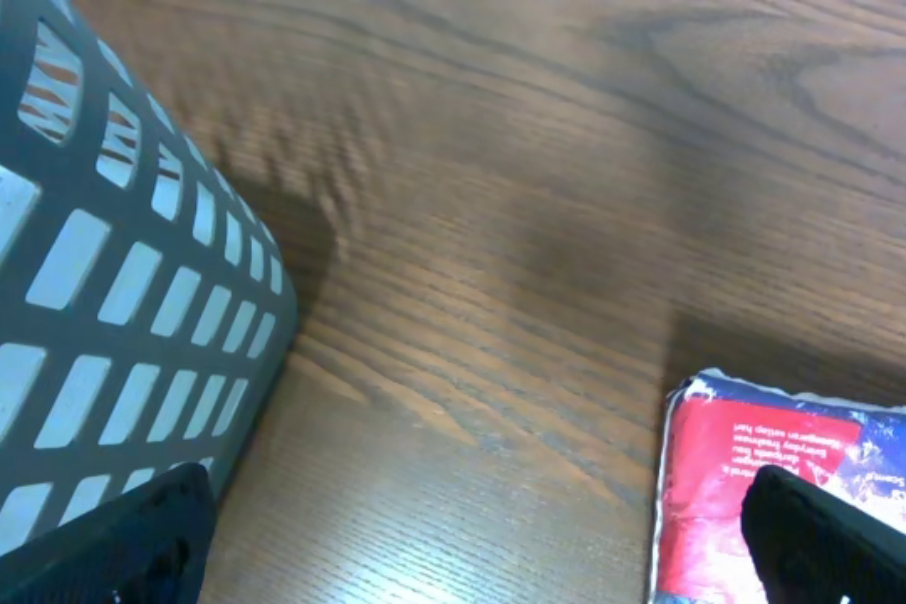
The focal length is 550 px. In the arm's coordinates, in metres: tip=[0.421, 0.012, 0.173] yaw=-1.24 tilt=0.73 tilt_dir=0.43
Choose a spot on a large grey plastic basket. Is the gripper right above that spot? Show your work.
Large grey plastic basket: at (116, 292)
Where the gripper would land: (504, 468)
Error right in the picture: about -0.103 m
Error up in the picture: about 0.049 m
Picture right, in the arm's axes = (cos(yaw), sin(yaw)) = (cos(-1.24), sin(-1.24)) = (0.325, -0.946)
Picture up, in the arm's axes = (-sin(yaw), cos(yaw)) = (0.946, 0.325)
Move = error right * picture right + error up * picture up = -0.103 * (0.325, -0.946) + 0.049 * (0.946, 0.325) = (0.013, 0.113) m
Goal = tip + move = (0.421, 0.012) + (0.013, 0.113) = (0.434, 0.125) m
Distance to move = sqrt(0.013^2 + 0.113^2) = 0.114 m
Lined up (within 0.02 m)? 0.114 >= 0.02, so no
